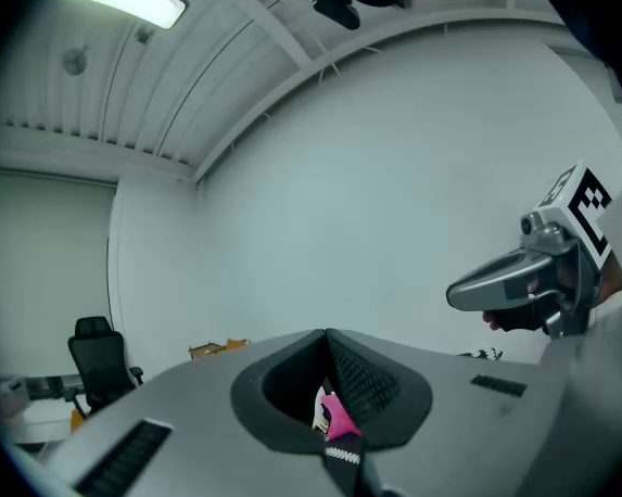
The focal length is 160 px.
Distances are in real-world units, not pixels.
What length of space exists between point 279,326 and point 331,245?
2.515 feet

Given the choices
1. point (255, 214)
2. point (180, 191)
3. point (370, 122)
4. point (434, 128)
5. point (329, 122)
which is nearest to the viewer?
point (434, 128)

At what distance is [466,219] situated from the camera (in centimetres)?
58.5

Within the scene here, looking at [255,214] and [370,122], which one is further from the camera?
[255,214]

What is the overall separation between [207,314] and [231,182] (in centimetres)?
167.6

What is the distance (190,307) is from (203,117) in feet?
7.112

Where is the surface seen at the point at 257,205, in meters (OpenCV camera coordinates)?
(-0.508, -0.407, 1.516)

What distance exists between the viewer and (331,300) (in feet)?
3.243

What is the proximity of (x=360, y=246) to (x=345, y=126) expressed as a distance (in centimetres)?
91.7

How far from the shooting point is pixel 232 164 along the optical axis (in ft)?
6.209

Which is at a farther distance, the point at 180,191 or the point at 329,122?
the point at 180,191

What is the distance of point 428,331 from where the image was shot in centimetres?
63.9

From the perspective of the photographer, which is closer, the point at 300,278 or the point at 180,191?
the point at 300,278

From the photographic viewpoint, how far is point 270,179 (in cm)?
144.9

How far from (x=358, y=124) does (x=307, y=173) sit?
1.722 ft

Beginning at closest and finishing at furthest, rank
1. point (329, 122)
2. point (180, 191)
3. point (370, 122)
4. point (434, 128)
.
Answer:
point (434, 128), point (370, 122), point (329, 122), point (180, 191)

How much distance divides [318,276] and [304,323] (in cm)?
36.3

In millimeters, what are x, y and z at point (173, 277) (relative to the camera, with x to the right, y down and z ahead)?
(-1660, 339, 1669)

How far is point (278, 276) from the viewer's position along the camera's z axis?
50.42 inches

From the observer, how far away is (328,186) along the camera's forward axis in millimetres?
1087

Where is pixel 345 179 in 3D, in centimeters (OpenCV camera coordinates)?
(22.2, -45.2, 101.0)

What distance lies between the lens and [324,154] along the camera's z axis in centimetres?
113.3

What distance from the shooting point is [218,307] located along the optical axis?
1.812 meters
